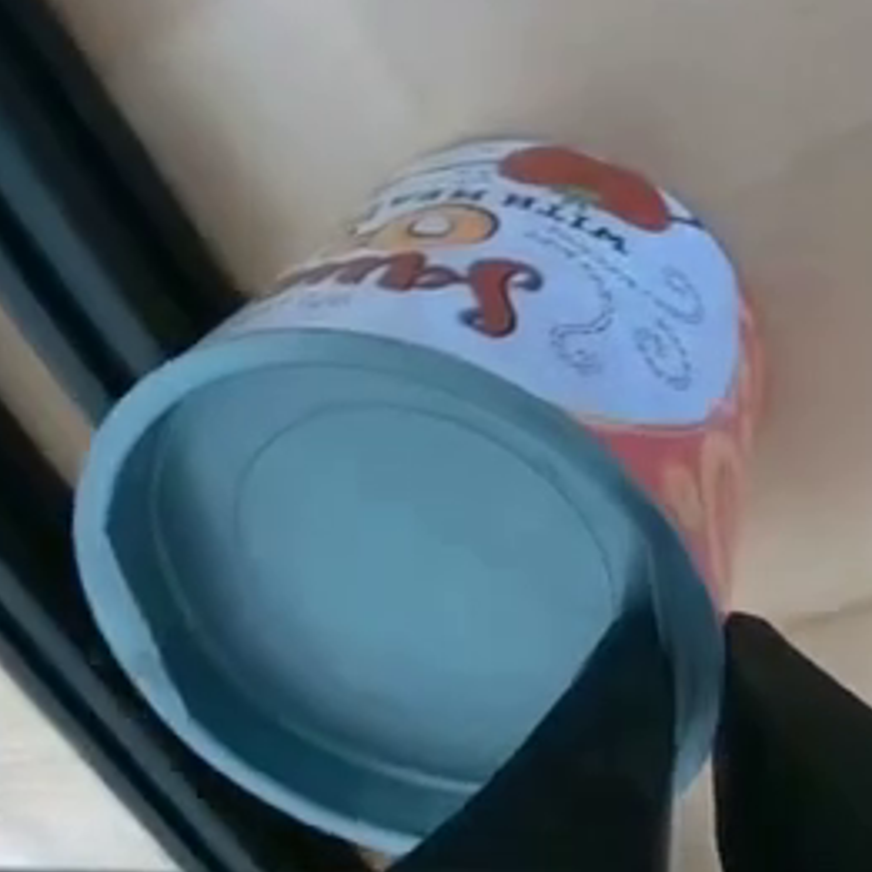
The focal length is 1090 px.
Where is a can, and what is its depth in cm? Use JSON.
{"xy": [419, 469], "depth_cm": 11.2}
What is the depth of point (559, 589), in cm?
11.4
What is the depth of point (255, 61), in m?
0.137
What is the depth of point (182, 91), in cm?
14.2
